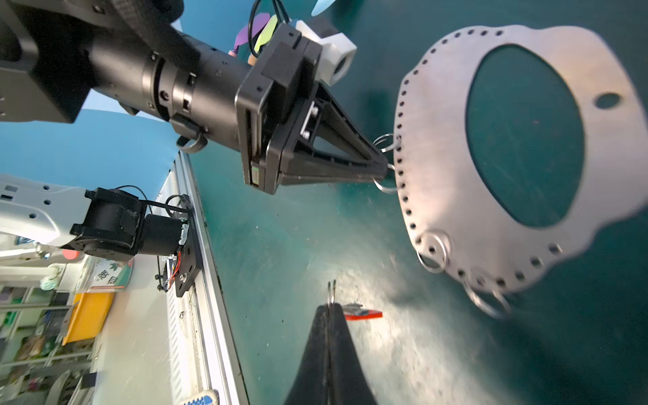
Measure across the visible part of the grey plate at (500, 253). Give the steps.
Actual size ≈ 15.4 cm
Edge pixels: (518, 25), (524, 288)
Size in pixels = √((524 − 518)² + (288 − 25)²) = 263 px
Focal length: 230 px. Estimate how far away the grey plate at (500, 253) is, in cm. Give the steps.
Depth = focal length × actual size ÷ size in pixels = 230 × 15.4 ÷ 263 = 13.5 cm
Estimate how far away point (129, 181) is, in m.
0.614
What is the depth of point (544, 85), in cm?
13.2
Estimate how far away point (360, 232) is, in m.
0.185
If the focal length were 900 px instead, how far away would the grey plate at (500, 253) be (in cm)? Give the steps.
Depth = focal length × actual size ÷ size in pixels = 900 × 15.4 ÷ 263 = 52.7 cm
